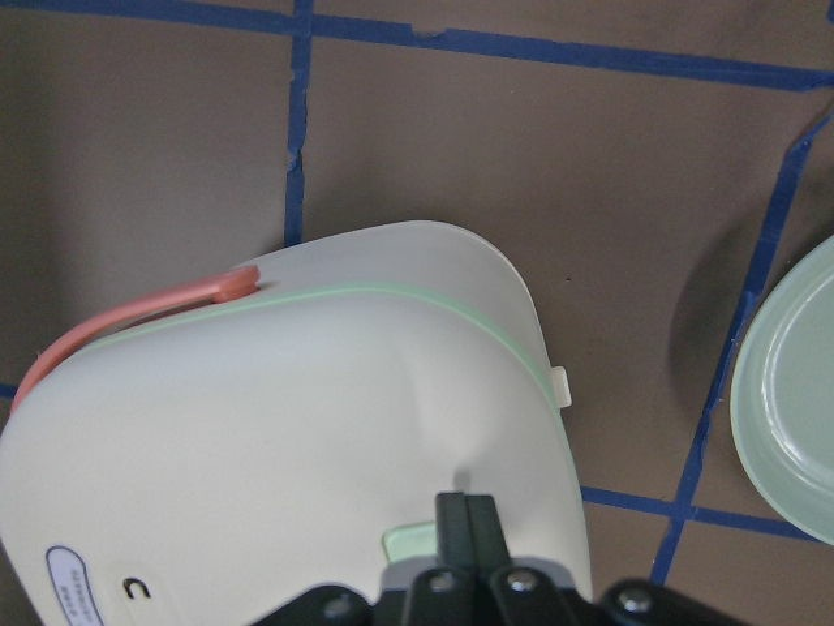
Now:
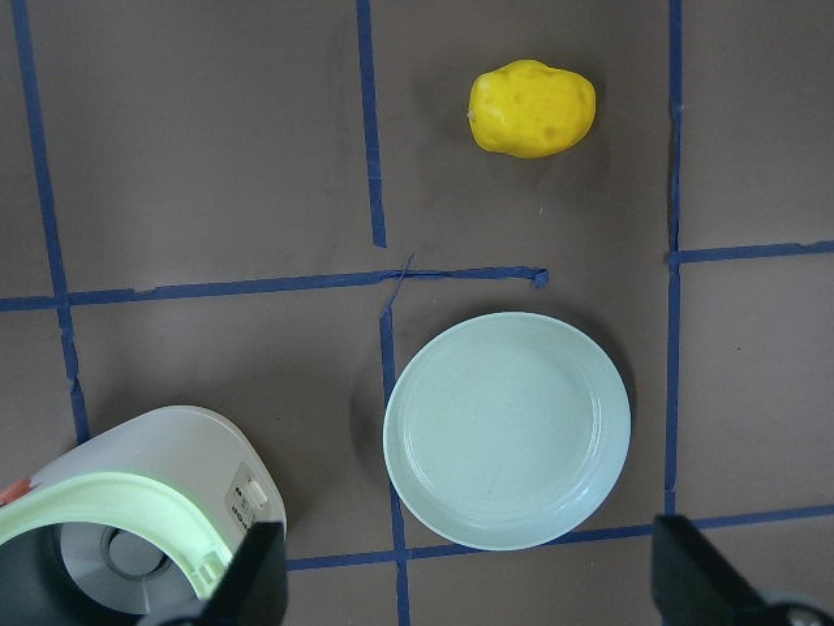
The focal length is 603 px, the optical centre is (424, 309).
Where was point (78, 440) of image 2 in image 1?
[285, 241]
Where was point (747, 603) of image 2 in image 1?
on the gripper
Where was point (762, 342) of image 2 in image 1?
out of view
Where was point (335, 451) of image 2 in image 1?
[639, 347]
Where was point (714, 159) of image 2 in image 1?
out of view
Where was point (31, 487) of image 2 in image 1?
[259, 285]
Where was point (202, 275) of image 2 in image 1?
[523, 22]
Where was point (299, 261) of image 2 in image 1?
[687, 26]
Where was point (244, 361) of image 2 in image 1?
[546, 179]
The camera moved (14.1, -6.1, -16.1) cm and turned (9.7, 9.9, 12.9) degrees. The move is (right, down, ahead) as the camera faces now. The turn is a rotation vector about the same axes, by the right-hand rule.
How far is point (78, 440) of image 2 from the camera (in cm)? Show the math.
Match in image 1: (285, 241)
Lens distortion: small
Corrected for the turn = (285, 241) rotated by (-9.7, -9.9, -12.9) degrees = (169, 389)
Shift in x = 169 - 78 = 91 px
Pixels from centre = 169 - 424 = -255 px
Depth = (focal length * move right - pixels from centre * move ahead) / shift = (603 * 14.1 - (-255) * (-16.1)) / 91 = (8502.3 - 4105.5) / 91 = 4396.8 / 91 = 48.3 cm
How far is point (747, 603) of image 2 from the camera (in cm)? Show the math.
Match in image 1: it moves with the camera, so can't triangulate
Depth by eye: about 11.1 cm
